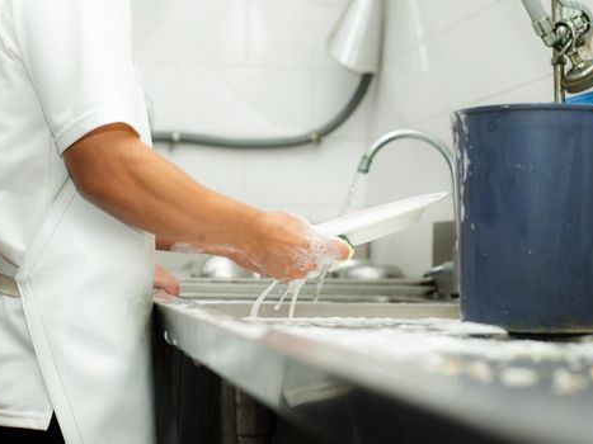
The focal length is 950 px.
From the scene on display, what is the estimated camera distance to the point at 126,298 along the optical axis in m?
1.30

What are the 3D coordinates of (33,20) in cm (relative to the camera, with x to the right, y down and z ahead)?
(-33, -25, 120)

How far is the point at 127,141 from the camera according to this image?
119cm

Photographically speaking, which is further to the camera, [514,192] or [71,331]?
[71,331]

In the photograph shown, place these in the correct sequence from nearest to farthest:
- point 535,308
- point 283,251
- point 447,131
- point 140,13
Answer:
point 535,308 < point 283,251 < point 447,131 < point 140,13

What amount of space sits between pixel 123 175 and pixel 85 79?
13cm

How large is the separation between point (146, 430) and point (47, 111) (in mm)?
457

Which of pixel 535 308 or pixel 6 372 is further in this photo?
pixel 6 372

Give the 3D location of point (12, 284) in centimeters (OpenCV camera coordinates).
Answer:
(-38, 8, 129)

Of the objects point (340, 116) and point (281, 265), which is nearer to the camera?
point (281, 265)

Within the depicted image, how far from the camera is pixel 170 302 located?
1.35 m

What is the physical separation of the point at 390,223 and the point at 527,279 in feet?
1.09

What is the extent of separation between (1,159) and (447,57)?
5.21 ft

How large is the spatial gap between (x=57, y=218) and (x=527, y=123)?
25.0 inches

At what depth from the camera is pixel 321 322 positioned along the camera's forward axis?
1.24 metres

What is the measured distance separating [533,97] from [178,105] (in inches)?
56.9

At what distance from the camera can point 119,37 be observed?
1.24 m

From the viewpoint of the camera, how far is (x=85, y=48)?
1.19 metres

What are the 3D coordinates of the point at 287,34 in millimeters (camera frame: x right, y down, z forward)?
(-30, -635, 3236)

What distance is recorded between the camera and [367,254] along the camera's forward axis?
3.17 meters

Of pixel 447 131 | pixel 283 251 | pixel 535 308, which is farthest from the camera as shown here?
pixel 447 131

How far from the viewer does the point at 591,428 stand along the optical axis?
0.40 meters

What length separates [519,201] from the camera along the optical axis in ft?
3.17
